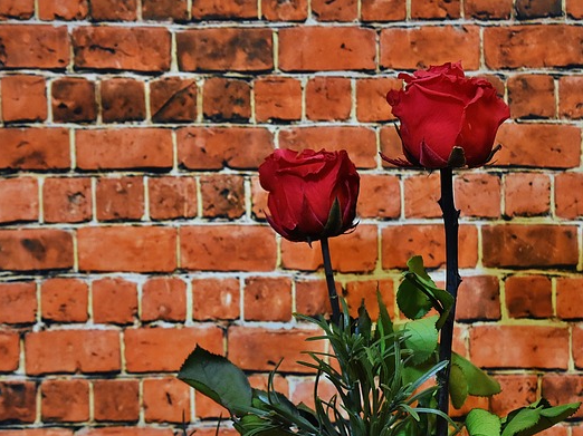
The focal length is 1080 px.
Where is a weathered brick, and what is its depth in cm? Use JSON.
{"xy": [19, 47], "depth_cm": 239.6}
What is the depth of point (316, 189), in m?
1.87
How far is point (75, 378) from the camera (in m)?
2.41
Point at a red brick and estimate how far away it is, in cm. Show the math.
Location: (166, 346)
Opposite edges: (125, 354), (222, 337)
Size in the image = √((222 − 125)² + (354 − 337)²) = 98 px
True size ≈ 22.0 cm
Depth = focal length × true size / size in the image = 1080 × 22.0 / 98 = 242.4 cm
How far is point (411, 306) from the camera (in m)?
1.98
